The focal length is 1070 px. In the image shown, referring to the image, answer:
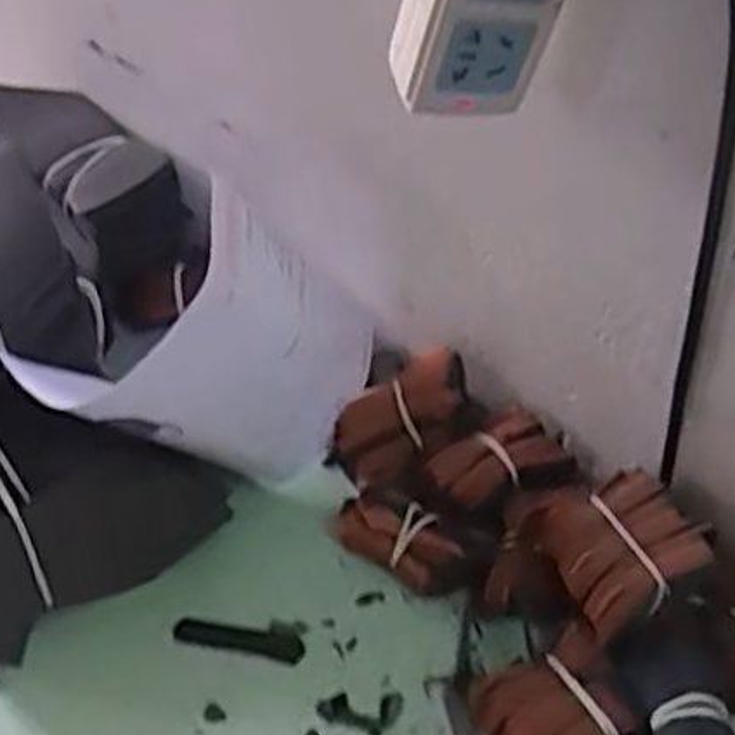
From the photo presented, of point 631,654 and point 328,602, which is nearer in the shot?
point 631,654

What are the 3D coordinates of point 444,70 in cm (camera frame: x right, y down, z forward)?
(2.9, -11.3, 41.1)

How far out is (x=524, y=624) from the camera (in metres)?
0.525

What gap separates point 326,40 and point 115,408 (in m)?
0.231

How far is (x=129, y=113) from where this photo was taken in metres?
0.677

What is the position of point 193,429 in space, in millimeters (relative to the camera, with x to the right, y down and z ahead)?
(-86, 30, 526)

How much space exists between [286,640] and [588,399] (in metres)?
0.197

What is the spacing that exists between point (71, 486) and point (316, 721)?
0.525 feet

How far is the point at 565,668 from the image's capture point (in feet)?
1.602

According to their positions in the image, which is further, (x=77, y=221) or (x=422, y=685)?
(x=77, y=221)

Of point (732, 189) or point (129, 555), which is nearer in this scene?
point (732, 189)

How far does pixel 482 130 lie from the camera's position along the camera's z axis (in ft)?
1.600

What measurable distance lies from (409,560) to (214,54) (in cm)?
30.9

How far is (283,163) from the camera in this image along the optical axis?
631mm

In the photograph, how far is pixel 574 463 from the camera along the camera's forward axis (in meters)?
0.567

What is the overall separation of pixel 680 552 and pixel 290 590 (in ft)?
0.638

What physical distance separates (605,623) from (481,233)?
0.197 metres

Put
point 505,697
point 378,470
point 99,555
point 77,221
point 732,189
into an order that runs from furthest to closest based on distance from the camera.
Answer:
point 77,221 > point 378,470 > point 99,555 > point 505,697 > point 732,189

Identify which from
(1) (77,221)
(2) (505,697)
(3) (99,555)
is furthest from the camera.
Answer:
(1) (77,221)

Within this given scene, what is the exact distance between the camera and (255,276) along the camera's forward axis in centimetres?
51.8

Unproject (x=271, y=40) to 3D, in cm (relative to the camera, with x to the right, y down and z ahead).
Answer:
(-5.4, -18.3, 60.3)

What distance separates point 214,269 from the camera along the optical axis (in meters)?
0.488

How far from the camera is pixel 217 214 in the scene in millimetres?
498
